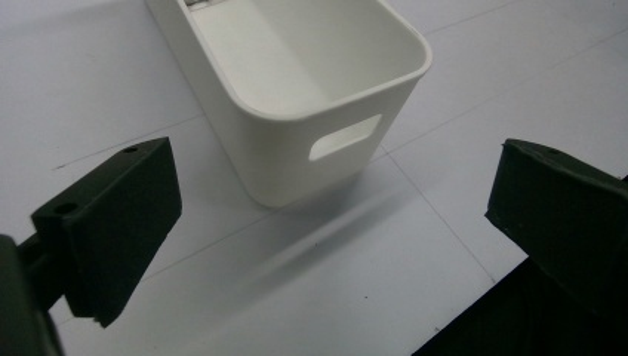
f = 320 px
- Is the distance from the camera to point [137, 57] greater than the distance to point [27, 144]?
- Yes
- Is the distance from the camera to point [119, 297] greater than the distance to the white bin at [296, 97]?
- No
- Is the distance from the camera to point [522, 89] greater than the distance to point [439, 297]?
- Yes
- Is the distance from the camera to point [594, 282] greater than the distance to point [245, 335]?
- No
